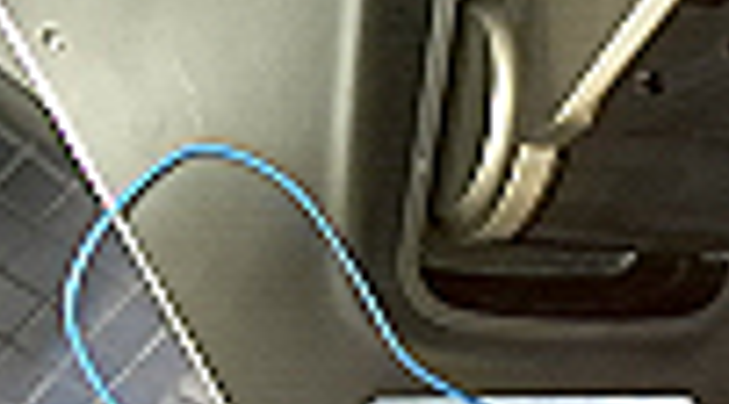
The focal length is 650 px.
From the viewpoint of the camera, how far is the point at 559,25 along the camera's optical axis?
24.9 cm

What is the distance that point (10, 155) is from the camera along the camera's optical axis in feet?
1.975

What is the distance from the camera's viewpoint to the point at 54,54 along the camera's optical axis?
306 mm

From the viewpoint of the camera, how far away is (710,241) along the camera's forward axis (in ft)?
1.072

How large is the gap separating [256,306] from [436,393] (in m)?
0.117

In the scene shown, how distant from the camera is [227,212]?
333 millimetres

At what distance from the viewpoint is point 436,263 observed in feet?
1.344

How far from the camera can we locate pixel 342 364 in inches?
14.01

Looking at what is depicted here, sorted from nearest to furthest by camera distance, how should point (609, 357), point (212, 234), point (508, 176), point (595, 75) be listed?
point (595, 75)
point (508, 176)
point (212, 234)
point (609, 357)

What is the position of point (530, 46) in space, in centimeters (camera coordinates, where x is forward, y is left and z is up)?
(26.6, -6.8, 6.4)

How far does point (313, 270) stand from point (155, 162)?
100mm

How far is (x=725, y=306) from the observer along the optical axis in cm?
38.8

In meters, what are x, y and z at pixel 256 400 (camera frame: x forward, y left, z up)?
(0.344, 0.058, -0.106)

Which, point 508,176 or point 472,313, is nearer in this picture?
point 508,176

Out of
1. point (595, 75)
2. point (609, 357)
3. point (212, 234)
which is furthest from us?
point (609, 357)

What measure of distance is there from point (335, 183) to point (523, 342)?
5.81 inches

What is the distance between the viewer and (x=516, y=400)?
0.383 m

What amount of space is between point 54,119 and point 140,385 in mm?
430

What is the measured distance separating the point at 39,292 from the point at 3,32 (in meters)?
0.395

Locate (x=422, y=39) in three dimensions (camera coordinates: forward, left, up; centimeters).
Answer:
(32.9, -2.9, 8.2)

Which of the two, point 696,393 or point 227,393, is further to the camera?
point 696,393

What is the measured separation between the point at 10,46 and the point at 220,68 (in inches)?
3.93

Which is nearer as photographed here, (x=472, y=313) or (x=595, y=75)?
(x=595, y=75)
